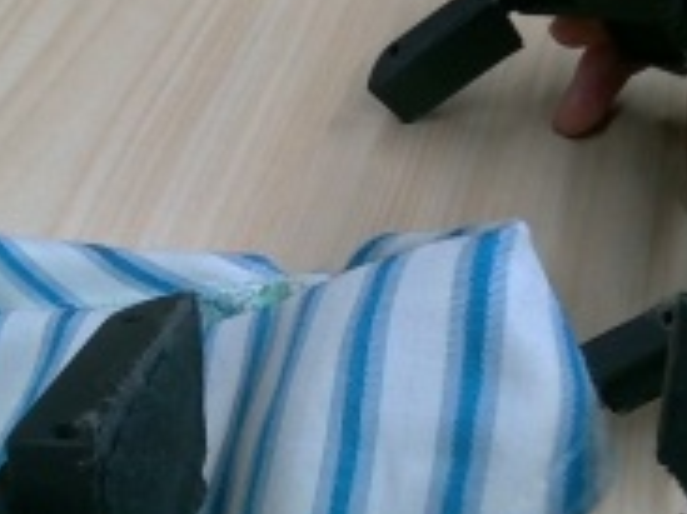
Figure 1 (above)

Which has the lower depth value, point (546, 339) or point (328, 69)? point (546, 339)
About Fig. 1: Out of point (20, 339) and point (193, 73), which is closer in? point (20, 339)
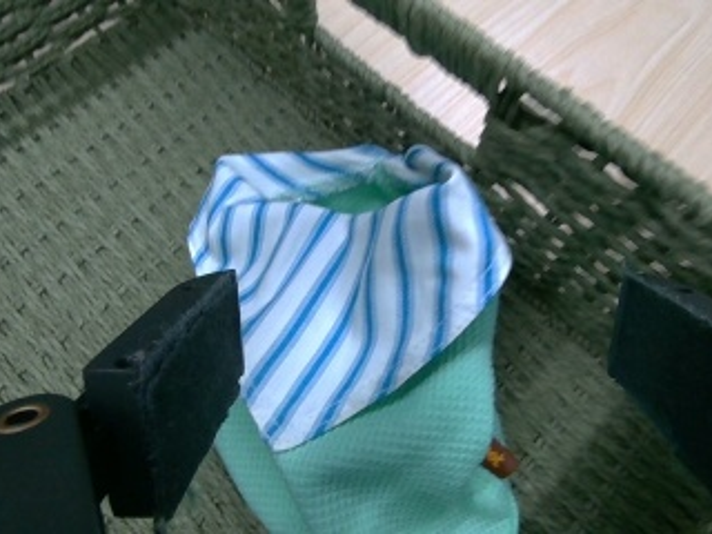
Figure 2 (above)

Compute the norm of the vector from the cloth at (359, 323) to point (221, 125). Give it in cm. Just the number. 15.3
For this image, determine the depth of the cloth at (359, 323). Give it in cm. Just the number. 15.8
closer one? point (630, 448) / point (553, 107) point (553, 107)
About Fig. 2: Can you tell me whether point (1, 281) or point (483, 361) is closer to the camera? point (483, 361)
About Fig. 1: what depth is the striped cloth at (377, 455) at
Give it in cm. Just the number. 12.0
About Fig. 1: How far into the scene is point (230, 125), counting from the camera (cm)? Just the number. 22.7
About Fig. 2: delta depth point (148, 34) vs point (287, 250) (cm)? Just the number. 10.0
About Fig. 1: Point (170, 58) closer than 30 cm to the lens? Yes
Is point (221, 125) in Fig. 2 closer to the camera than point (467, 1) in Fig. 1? No
